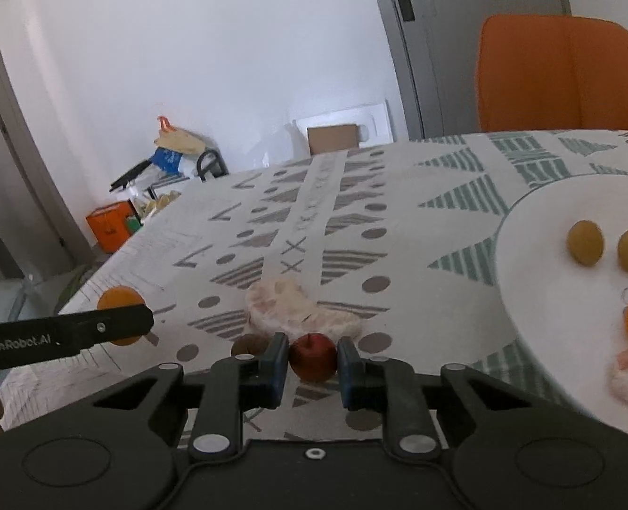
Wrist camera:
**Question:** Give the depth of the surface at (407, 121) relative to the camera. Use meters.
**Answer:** About 1.496 m.

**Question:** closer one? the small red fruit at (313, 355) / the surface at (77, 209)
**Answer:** Closer: the small red fruit at (313, 355)

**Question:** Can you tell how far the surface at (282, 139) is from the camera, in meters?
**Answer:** Looks like 1.538 m.

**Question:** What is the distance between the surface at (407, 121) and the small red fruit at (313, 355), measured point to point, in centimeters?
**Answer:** approx 158.2 cm

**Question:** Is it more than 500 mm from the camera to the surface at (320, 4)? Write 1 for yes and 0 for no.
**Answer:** 1

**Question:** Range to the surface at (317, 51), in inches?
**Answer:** Roughly 55.1 in.

